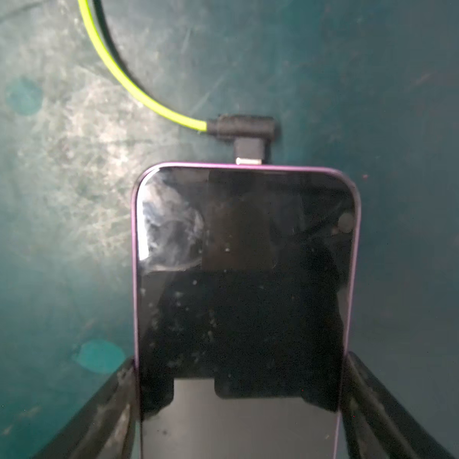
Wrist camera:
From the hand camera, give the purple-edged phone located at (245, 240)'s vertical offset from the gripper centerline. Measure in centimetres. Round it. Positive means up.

+5

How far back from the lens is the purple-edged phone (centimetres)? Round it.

7

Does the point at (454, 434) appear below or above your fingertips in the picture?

below

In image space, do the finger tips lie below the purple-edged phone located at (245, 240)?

yes

